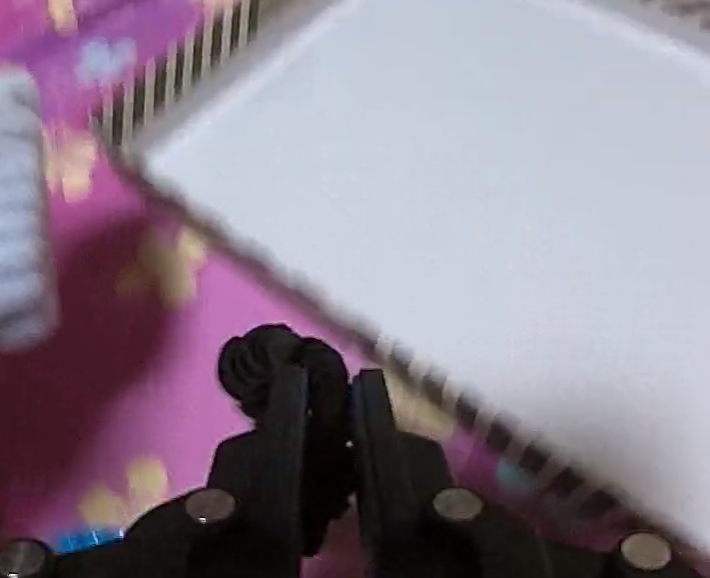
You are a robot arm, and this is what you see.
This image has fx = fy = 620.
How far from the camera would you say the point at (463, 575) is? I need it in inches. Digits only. 2.8
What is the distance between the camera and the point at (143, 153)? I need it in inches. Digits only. 10.0
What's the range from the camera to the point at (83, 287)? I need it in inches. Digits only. 9.1
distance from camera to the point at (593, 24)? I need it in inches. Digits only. 10.7
